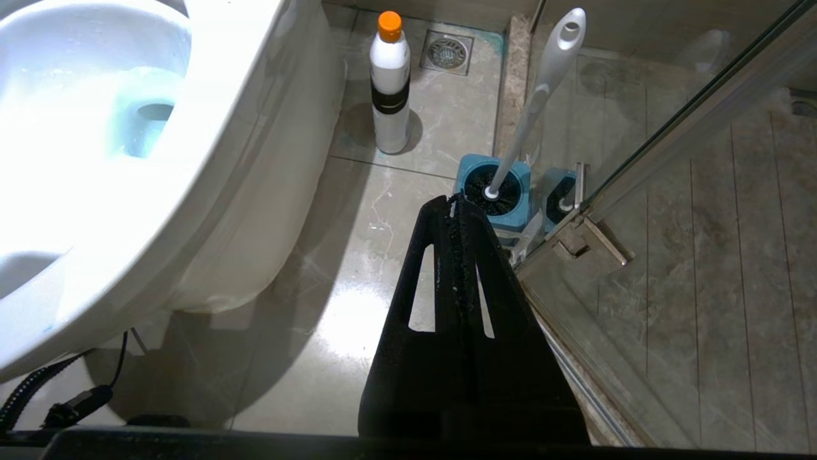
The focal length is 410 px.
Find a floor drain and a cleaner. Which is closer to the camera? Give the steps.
Floor drain: pixel (447, 50), depth ≈ 86.0 cm
Cleaner: pixel (390, 53), depth ≈ 56.4 cm
Depths: 56.4 < 86.0
Closer: cleaner
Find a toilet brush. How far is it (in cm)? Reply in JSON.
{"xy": [494, 197], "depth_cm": 58.1}
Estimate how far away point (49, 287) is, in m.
0.283
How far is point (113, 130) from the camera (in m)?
0.517
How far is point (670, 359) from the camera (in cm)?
66.0
